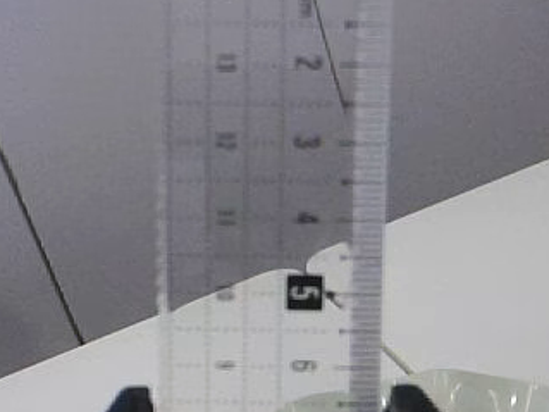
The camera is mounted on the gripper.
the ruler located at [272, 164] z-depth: 12 cm
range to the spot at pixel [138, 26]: 103 cm
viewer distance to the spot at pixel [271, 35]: 12 cm
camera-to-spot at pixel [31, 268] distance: 105 cm
